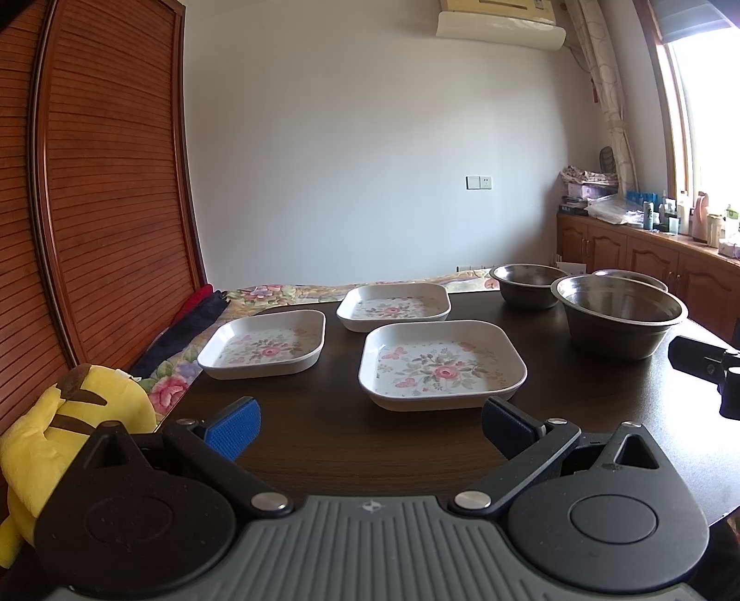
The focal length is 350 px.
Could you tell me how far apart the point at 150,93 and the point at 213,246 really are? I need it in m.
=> About 1.377 m
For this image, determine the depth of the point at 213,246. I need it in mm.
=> About 2089 mm
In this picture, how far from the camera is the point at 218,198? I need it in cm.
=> About 197.1 cm
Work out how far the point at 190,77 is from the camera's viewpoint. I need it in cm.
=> About 163.7 cm
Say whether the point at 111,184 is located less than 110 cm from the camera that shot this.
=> Yes
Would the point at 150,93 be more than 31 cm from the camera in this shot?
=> Yes
